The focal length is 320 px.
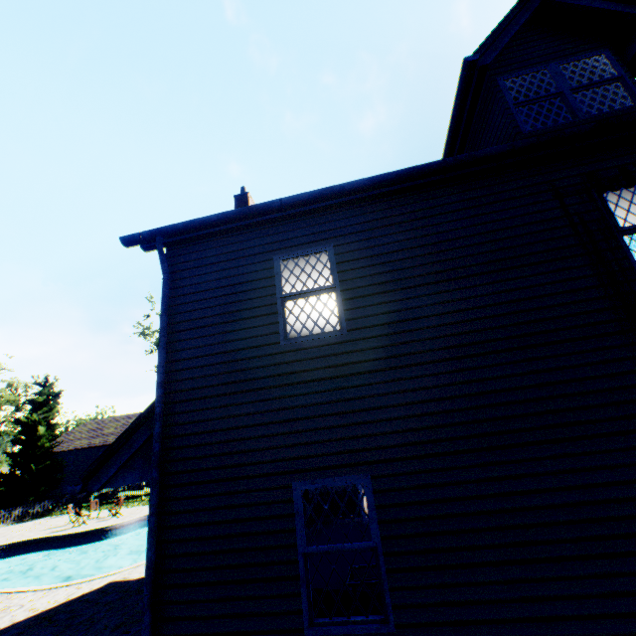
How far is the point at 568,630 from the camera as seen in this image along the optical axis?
327cm

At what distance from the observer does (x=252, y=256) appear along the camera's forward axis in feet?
18.3

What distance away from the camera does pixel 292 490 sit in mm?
4207

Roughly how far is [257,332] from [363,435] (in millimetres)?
2216

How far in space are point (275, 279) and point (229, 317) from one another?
0.99 metres

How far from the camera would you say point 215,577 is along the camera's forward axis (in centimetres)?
404

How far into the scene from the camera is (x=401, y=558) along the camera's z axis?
3.74 m

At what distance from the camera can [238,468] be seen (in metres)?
4.43

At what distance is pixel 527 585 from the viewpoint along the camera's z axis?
3.45 meters

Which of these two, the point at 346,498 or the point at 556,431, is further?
the point at 346,498

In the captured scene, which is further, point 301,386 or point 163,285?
point 163,285

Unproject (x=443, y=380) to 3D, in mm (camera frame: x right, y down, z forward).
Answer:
(1700, 840, 4301)

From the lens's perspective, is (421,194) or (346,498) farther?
(346,498)

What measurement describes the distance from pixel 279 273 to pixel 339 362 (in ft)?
5.97

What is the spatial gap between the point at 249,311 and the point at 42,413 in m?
38.0

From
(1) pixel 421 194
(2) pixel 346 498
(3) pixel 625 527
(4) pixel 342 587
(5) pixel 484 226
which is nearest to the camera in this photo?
(3) pixel 625 527

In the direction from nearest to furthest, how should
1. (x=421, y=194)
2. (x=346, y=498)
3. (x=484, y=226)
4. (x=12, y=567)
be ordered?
1. (x=484, y=226)
2. (x=421, y=194)
3. (x=346, y=498)
4. (x=12, y=567)

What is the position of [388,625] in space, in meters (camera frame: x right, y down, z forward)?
(0.78, 3.45, 3.56)

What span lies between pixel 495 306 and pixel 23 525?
3296 centimetres

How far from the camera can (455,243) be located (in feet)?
16.1

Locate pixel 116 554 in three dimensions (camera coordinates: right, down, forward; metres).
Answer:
(-11.33, 13.29, 17.91)

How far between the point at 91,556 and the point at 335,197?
22760mm

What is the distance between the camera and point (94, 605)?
7664mm
